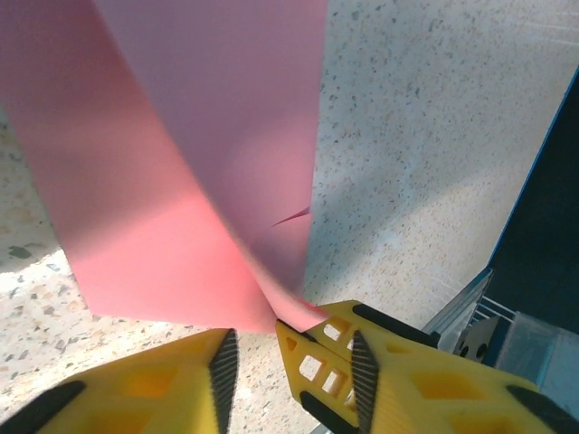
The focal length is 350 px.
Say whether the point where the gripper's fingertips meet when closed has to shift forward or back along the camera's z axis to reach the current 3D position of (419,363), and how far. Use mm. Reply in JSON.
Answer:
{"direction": "back", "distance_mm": 24}

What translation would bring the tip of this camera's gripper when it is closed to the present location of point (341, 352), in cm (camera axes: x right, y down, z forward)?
(2.1, 2.4, 5.8)

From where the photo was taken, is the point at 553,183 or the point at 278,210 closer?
the point at 278,210

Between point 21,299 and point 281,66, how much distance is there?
0.106 meters

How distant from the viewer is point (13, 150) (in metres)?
0.080

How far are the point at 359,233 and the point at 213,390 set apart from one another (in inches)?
6.27

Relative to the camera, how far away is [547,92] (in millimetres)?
387

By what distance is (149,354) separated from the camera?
0.072 metres

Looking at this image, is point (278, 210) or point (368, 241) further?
point (368, 241)

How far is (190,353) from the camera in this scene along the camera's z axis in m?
0.073

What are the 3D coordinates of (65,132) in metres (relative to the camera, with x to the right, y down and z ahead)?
(-0.055, -0.021, 0.086)

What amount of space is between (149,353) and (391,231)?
0.660ft

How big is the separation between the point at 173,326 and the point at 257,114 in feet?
0.290

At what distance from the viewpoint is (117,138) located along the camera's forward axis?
9.5 centimetres

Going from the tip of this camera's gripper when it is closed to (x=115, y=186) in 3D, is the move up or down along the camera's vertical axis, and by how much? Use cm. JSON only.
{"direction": "up", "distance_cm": 4.3}

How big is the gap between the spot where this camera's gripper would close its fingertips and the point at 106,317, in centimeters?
6.6

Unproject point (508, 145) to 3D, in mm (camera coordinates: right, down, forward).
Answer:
(231, -75, 366)

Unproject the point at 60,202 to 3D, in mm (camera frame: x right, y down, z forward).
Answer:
(-60, -4, 91)

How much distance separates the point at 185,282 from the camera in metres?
0.133

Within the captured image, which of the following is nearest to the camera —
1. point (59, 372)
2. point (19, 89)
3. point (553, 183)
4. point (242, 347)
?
point (19, 89)

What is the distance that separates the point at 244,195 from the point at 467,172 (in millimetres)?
248

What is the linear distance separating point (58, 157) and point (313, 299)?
0.156 meters

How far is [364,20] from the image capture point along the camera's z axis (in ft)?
0.462

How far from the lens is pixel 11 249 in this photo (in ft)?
0.289

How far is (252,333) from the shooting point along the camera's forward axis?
0.593ft

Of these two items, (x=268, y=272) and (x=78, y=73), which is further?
(x=268, y=272)

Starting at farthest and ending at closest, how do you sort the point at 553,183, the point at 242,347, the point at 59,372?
the point at 553,183
the point at 242,347
the point at 59,372
